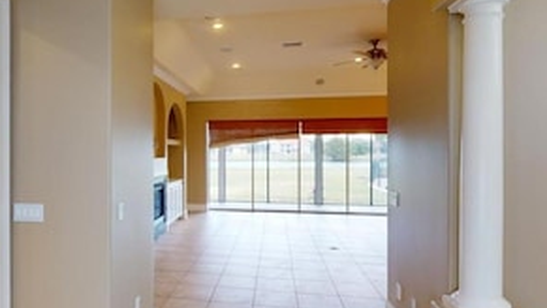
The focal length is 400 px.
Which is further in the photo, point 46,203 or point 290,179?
point 290,179

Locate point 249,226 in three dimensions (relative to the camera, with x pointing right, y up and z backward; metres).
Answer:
(-0.65, -1.49, -8.38)

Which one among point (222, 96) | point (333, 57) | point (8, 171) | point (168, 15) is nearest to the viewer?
point (8, 171)

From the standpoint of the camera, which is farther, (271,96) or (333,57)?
(271,96)

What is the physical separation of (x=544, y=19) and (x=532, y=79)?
1.28 ft

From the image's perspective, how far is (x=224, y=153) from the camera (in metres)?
10.6

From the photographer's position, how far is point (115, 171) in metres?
2.46

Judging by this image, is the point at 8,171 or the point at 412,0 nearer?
the point at 8,171

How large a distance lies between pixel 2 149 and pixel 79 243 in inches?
30.5

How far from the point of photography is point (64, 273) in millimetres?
2356

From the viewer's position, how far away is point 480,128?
7.99 ft

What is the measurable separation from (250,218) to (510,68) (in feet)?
22.7

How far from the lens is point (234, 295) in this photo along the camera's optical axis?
172 inches

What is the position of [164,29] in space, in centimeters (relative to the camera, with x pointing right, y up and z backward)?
(-160, 175, -544)

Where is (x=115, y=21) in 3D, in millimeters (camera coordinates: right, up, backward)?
(-1047, 860, -2442)

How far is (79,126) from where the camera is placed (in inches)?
92.0

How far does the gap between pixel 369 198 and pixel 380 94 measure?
2594 mm

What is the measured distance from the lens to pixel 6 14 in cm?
224

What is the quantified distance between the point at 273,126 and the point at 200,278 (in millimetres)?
5766

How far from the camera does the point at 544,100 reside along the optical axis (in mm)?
3022

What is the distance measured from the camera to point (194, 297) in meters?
4.20

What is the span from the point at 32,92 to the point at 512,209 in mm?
3196

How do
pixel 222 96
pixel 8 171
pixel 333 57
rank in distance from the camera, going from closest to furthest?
pixel 8 171 → pixel 333 57 → pixel 222 96
